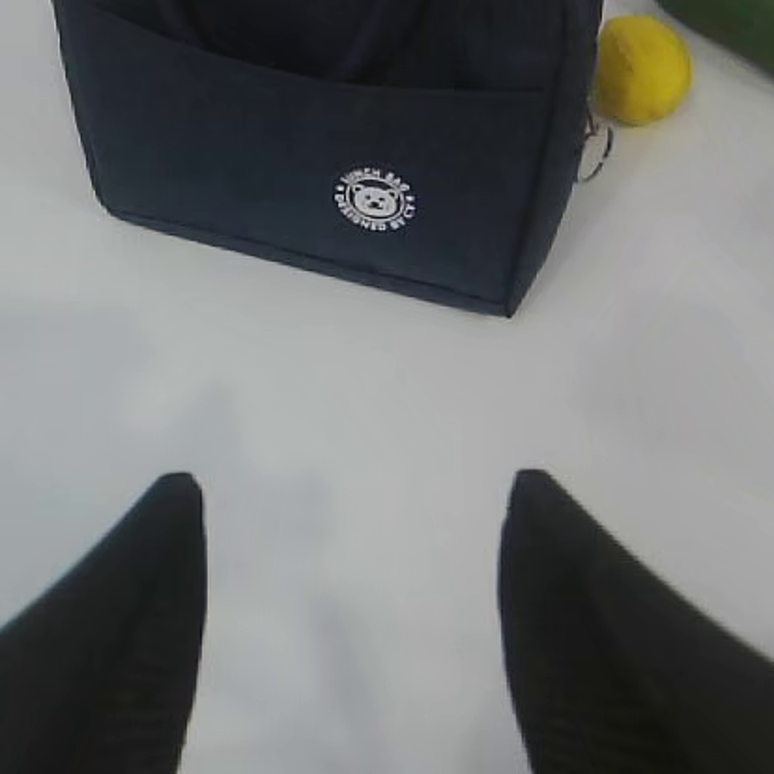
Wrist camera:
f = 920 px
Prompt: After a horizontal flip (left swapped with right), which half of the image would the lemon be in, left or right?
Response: left

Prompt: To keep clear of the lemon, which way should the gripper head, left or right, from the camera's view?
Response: left

